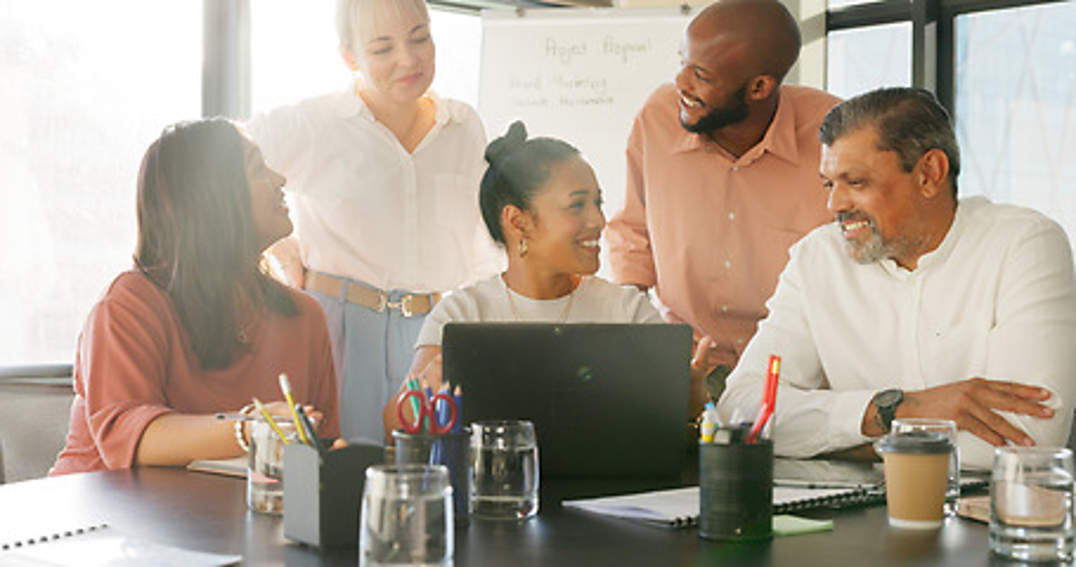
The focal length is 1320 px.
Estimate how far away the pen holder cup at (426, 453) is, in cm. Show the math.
Opposite edges: (458, 429), (458, 527)
True size across the line of sight ≈ 11.4 cm
Size in pixels = 527 − 429 = 98 px
Depth = focal length × true size / size in pixels = 1320 × 11.4 / 98 = 153.6 cm
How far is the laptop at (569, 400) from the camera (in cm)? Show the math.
Opposite edges: (443, 376), (690, 376)
True size across the line of sight ≈ 34.4 cm
Size in pixels = 690 − 443 = 247 px
Depth = focal length × true size / size in pixels = 1320 × 34.4 / 247 = 183.8 cm
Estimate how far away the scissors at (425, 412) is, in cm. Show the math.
Opposite edges: (393, 411), (458, 411)
True size across the line of sight ≈ 7.7 cm
Size in pixels = 458 − 393 = 65 px
Depth = focal length × true size / size in pixels = 1320 × 7.7 / 65 = 156.4 cm
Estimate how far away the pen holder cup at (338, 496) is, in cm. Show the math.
Opposite edges: (325, 442), (325, 549)
True size across the line of sight ≈ 11.9 cm
Size in pixels = 549 − 442 = 107 px
Depth = focal length × true size / size in pixels = 1320 × 11.9 / 107 = 146.8 cm
